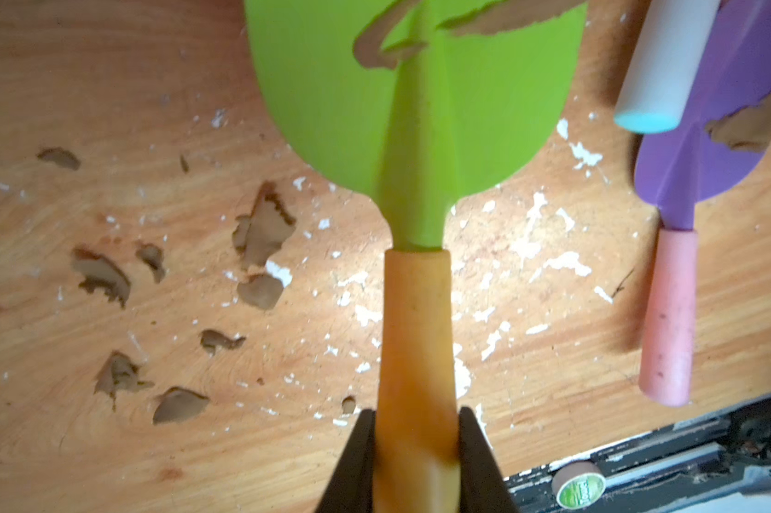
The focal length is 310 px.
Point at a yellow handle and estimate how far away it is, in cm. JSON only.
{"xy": [417, 415], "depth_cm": 6.7}
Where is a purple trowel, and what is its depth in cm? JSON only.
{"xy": [687, 168], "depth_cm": 17.0}
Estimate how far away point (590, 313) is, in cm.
20.7
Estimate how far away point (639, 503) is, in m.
0.30
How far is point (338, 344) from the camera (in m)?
0.19
